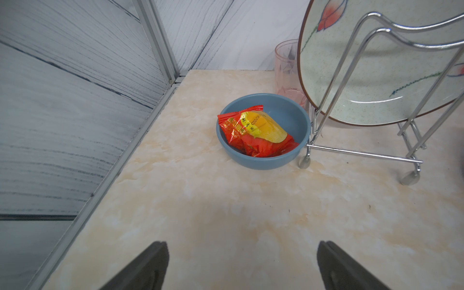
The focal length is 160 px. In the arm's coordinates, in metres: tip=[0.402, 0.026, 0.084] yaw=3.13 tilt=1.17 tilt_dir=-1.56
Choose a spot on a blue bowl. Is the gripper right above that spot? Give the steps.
Blue bowl: pixel (264, 161)
Spot straight below the gripper: (242, 266)
Error right in the image ≈ 0.026 m
Error up in the image ≈ 0.083 m
Image right, in the arm's axes = (cos(yaw), sin(yaw)) = (cos(3.13), sin(3.13)) = (-1.000, 0.012)
Image up, in the arm's axes = (-sin(yaw), cos(yaw)) = (-0.012, -1.000)
Move = error right * image right + error up * image up = 0.026 * (-1.000, 0.012) + 0.083 * (-0.012, -1.000) = (-0.027, -0.083) m
New position = tip + move = (0.402, 0.026) + (-0.027, -0.083) = (0.375, -0.057) m
Distance to move = sqrt((-0.027)^2 + (-0.083)^2) = 0.087 m
Lined up (within 0.02 m)? 0.087 >= 0.02, so no
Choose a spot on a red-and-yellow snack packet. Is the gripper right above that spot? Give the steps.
Red-and-yellow snack packet: pixel (253, 133)
Spot straight below the gripper: (242, 266)
Error right in the image ≈ 0.018 m
Error up in the image ≈ 0.120 m
Image right, in the arm's axes = (cos(yaw), sin(yaw)) = (cos(3.13), sin(3.13)) = (-1.000, 0.012)
Image up, in the arm's axes = (-sin(yaw), cos(yaw)) = (-0.012, -1.000)
Move = error right * image right + error up * image up = 0.018 * (-1.000, 0.012) + 0.120 * (-0.012, -1.000) = (-0.019, -0.120) m
New position = tip + move = (0.402, 0.026) + (-0.019, -0.120) = (0.383, -0.094) m
Distance to move = sqrt((-0.019)^2 + (-0.120)^2) = 0.121 m
Lined up (within 0.02 m)? 0.121 >= 0.02, so no
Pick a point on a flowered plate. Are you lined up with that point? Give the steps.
Flowered plate: pixel (376, 82)
Spot straight below the gripper: (242, 266)
Error right in the image ≈ 0.154 m
Error up in the image ≈ 0.148 m
Image right, in the arm's axes = (cos(yaw), sin(yaw)) = (cos(3.13), sin(3.13)) = (-1.000, 0.012)
Image up, in the arm's axes = (-sin(yaw), cos(yaw)) = (-0.012, -1.000)
Move = error right * image right + error up * image up = 0.154 * (-1.000, 0.012) + 0.148 * (-0.012, -1.000) = (-0.156, -0.146) m
New position = tip + move = (0.402, 0.026) + (-0.156, -0.146) = (0.246, -0.120) m
Distance to move = sqrt((-0.156)^2 + (-0.146)^2) = 0.214 m
Lined up (within 0.02 m)? 0.214 >= 0.02, so no
